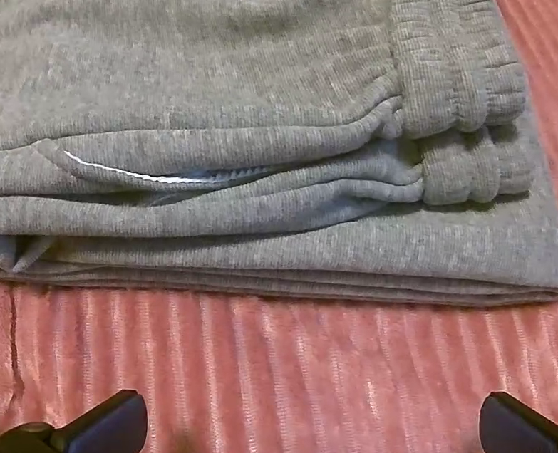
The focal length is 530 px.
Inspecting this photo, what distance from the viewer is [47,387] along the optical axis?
194mm

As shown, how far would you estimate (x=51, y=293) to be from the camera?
0.215m

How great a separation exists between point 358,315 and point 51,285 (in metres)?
0.132

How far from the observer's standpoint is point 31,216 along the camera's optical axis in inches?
7.23

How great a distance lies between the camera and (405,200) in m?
0.212

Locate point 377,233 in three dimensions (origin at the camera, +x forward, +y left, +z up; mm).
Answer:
(210, -39, -2)

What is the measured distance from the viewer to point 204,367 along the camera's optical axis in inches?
7.80

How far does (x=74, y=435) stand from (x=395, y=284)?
0.146 m

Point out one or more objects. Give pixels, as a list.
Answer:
- folded grey pants (191, 110)

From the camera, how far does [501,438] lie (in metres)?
0.108

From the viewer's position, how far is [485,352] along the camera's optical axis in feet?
0.686

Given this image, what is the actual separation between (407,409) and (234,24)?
0.630 ft

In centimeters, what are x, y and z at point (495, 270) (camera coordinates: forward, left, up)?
(20.7, -8.9, -1.7)

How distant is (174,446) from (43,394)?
0.058m

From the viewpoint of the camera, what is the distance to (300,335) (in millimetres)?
205
